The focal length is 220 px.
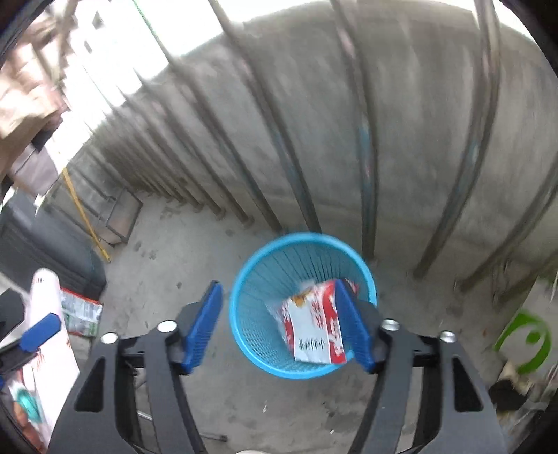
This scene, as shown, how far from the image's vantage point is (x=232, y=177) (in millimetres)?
724

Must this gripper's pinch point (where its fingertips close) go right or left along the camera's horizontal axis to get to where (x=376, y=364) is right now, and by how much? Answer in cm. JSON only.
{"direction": "right", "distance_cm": 3.4}

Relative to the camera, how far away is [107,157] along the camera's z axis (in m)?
1.102

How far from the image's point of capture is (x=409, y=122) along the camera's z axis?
1.038 feet

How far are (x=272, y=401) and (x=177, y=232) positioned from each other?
2.574ft

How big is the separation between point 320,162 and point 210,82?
0.357 metres

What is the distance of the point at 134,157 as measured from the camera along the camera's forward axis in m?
0.891

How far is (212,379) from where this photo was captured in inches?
19.73

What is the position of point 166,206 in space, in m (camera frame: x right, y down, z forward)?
(-0.610, -0.133, 1.072)

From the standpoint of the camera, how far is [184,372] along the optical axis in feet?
0.202

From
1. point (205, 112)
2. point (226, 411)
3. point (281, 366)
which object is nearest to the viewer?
point (281, 366)

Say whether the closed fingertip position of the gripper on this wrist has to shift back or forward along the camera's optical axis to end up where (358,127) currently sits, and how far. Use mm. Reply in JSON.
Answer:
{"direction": "forward", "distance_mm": 120}

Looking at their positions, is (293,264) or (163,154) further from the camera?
(163,154)

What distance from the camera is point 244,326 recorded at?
36.6cm

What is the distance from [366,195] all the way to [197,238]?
0.690 m

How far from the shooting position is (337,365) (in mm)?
272

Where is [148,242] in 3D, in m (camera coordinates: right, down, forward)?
(-0.664, 0.059, 0.963)

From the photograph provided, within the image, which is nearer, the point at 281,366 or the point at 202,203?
the point at 281,366

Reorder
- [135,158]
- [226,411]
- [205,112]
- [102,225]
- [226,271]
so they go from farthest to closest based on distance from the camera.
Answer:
[102,225]
[135,158]
[226,271]
[226,411]
[205,112]

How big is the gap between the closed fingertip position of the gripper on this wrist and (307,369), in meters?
0.246

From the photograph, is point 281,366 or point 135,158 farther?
point 135,158

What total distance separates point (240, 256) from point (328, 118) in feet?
1.655

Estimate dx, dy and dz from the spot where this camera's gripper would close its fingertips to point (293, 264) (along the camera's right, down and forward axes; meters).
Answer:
(0.035, 0.036, 0.331)

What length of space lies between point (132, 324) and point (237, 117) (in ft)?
2.965

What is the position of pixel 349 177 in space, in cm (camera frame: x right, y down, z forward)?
(19.0, -14.0, 52.9)

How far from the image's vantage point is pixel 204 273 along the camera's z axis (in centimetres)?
72.6

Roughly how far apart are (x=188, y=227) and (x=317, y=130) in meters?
0.694
